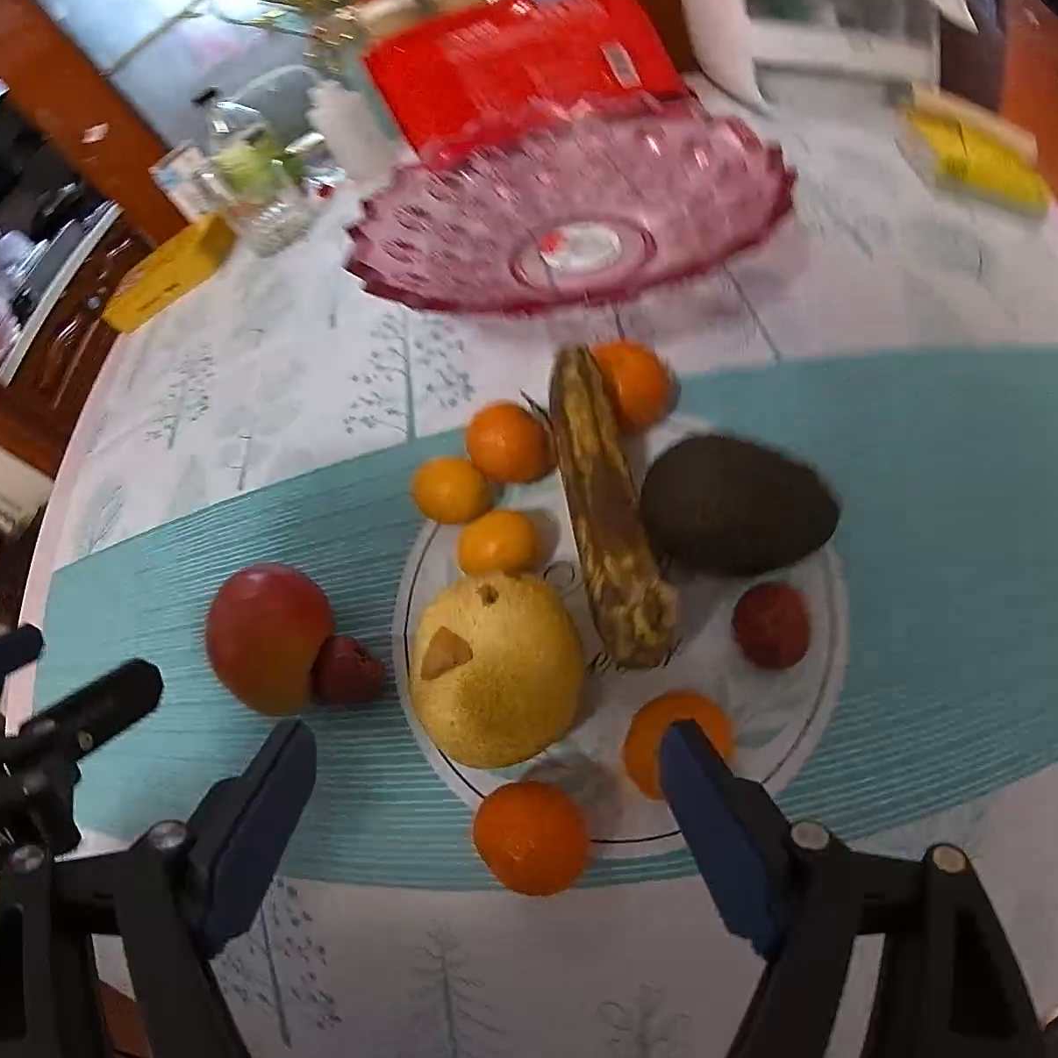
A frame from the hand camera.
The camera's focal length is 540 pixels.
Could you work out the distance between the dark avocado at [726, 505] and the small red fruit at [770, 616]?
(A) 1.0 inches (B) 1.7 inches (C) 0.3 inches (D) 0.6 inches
B
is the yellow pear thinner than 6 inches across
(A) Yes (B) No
A
